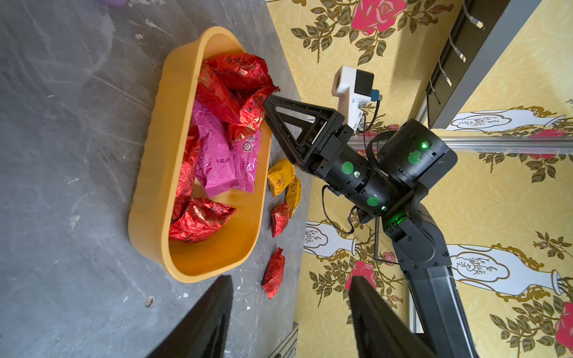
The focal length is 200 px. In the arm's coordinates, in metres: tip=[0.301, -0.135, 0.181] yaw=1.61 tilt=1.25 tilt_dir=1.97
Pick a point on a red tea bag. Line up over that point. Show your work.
Red tea bag: pixel (279, 214)
Spot straight below the gripper: (72, 233)
Gap right in the picture ≈ 0.350 m
Gap up in the picture ≈ -0.091 m (measured in the arm's xy plane; from this camera angle, the point appears above the landing spot)
Picture right, in the arm's axes = (cos(yaw), sin(yaw)) = (cos(1.61), sin(1.61)) = (-0.039, 0.999)
Picture up, in the arm's axes = (-sin(yaw), cos(yaw)) = (-0.999, -0.039)
Move = gap right * picture right + gap up * picture up = 0.350 * (-0.039, 0.999) + (-0.091) * (-0.999, -0.039) = (0.077, 0.353) m
New position = tip + move = (0.301, -0.135) + (0.077, 0.353) = (0.378, 0.218) m
Length of the move = sqrt(0.077^2 + 0.353^2) = 0.361 m
Lined up to begin with (within 0.02 m)? 0.361 >= 0.02, so no
